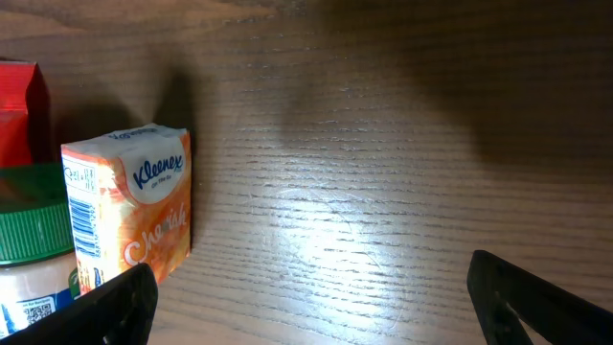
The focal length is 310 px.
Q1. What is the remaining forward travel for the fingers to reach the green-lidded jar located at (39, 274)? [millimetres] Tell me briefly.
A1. About 29 millimetres along the axis.

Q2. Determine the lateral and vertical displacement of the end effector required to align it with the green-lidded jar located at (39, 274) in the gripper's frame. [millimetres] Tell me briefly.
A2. Go 113 millimetres left and 24 millimetres down.

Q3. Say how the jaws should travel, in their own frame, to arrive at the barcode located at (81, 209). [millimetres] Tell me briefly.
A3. 85 millimetres left, 9 millimetres up and 29 millimetres forward.

